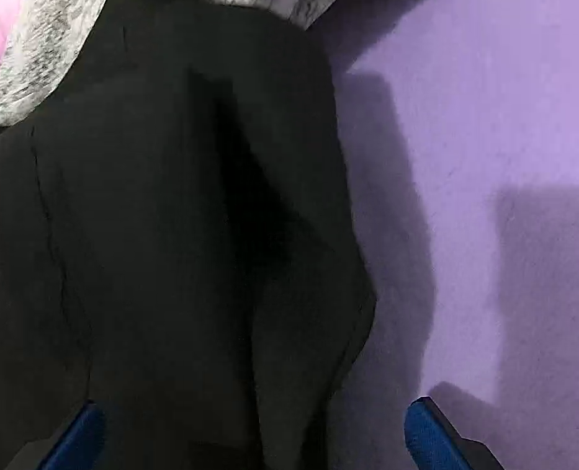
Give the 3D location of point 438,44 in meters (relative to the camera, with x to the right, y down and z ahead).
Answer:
(0.060, -0.078, 0.132)

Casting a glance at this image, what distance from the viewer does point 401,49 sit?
0.468 feet

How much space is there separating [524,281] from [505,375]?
0.032m

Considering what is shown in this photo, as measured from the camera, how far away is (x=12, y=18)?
395 millimetres

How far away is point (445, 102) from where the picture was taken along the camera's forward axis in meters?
0.131

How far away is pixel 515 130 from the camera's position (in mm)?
113

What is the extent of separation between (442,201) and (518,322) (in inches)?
1.95

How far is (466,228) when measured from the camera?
12.3cm

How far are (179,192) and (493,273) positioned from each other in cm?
10.2

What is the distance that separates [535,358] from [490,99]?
0.090 metres

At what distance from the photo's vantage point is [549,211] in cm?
10.4

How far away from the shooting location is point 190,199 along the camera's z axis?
10.1 centimetres

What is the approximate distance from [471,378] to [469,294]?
2.9 cm

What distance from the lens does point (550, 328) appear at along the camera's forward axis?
0.325ft

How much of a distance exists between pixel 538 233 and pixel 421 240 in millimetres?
43

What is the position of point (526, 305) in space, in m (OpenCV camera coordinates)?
(0.078, 0.020, 0.106)

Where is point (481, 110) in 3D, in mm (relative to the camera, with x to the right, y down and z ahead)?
(69, -47, 122)

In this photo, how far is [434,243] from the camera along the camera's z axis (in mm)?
130
